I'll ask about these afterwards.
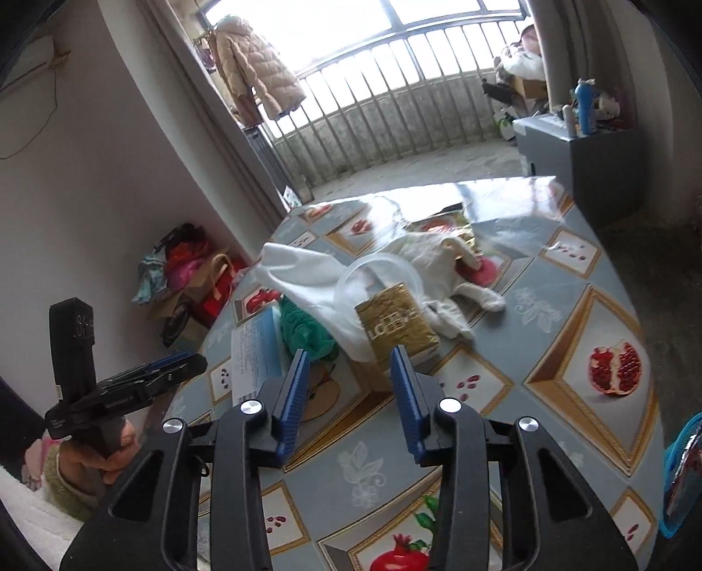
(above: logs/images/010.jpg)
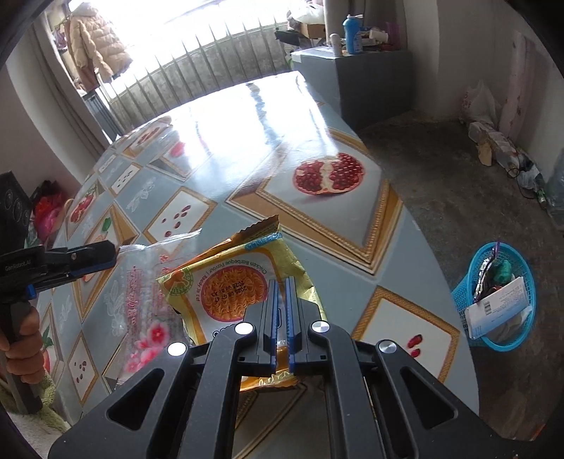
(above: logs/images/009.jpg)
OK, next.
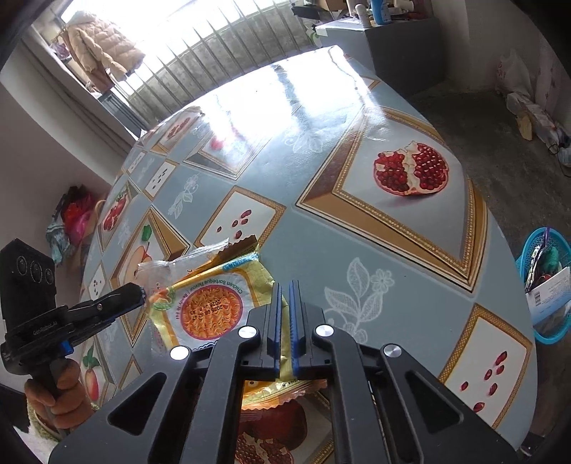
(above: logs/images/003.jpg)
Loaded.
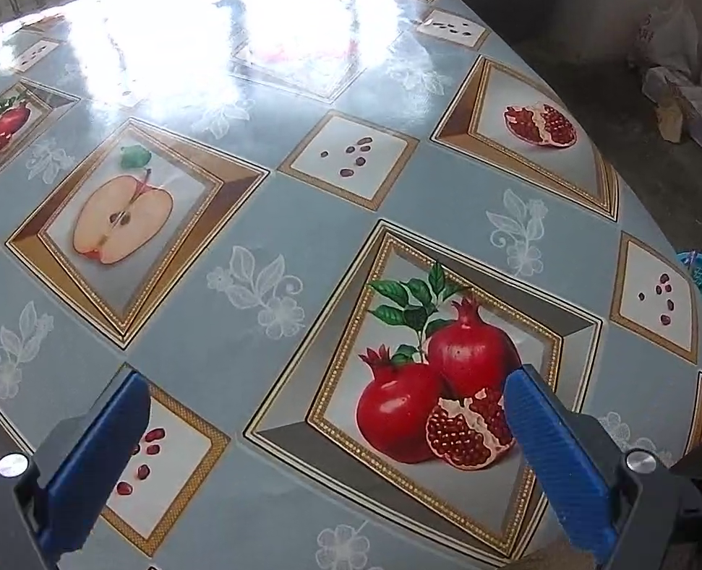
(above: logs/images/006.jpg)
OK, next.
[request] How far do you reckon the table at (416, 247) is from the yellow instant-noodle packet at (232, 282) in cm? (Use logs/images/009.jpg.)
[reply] around 12.3 cm
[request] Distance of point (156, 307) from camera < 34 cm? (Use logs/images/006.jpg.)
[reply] yes
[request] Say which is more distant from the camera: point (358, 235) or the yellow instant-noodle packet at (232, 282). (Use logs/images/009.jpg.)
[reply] point (358, 235)
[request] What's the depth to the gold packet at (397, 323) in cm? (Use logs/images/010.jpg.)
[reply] around 22.4 cm
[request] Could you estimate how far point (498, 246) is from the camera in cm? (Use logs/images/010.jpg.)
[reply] around 28.0 cm
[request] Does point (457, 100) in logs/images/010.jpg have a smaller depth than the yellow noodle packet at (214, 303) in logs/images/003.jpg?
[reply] no
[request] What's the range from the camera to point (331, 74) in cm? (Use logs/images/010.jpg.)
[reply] around 182.4 cm
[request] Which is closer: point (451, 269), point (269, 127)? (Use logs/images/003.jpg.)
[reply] point (451, 269)
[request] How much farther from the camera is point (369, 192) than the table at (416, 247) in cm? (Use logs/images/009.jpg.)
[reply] around 3.3 cm
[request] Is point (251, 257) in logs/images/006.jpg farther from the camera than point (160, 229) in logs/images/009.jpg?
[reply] yes
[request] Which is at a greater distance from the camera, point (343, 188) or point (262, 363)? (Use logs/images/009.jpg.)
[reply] point (343, 188)
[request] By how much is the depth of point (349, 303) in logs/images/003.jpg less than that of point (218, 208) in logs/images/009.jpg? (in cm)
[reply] 6.8 cm
